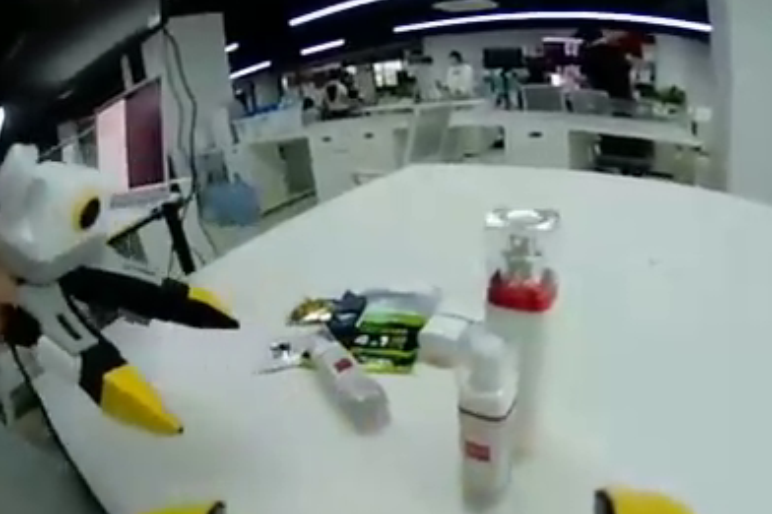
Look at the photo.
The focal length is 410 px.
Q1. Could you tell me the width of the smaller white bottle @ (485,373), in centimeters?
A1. 2.9 centimeters

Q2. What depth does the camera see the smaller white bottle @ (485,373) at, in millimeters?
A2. 199 millimeters

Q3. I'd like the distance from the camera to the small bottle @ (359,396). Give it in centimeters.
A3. 30.8 centimeters

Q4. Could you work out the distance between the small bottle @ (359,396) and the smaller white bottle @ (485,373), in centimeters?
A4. 13.7 centimeters

